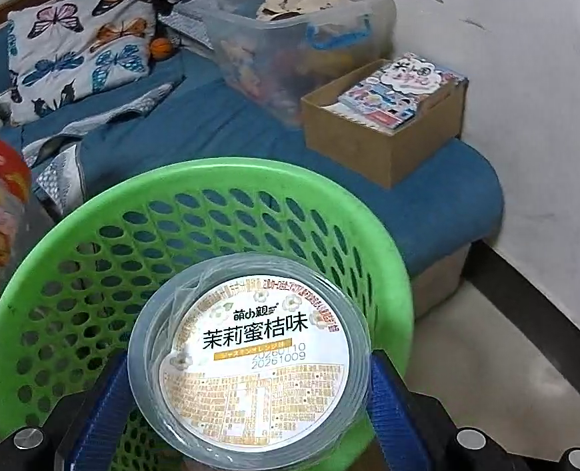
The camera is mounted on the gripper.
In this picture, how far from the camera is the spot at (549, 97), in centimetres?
56.8
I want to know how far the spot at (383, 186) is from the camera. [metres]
0.705
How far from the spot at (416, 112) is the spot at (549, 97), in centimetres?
24.8
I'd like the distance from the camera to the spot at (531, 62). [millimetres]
567
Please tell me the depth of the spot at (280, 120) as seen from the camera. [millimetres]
886
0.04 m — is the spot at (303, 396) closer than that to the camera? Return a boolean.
False
